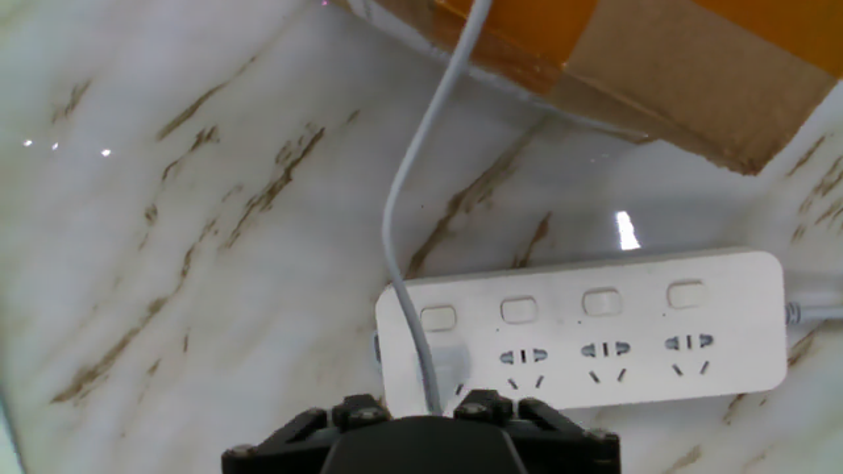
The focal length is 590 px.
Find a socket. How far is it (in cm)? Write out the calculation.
Pixel: (672, 336)
Opposite edges: (593, 263), (607, 404)
Apparent size = √((607 - 593)² + (404 - 263)²) = 142 px
Real size ≈ 7.5 cm
Distance = focal length · real size / apparent size = 590 · 7.5 / 142 = 31.2 cm
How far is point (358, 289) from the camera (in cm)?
34.5
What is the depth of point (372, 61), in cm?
33.1
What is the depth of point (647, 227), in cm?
33.5
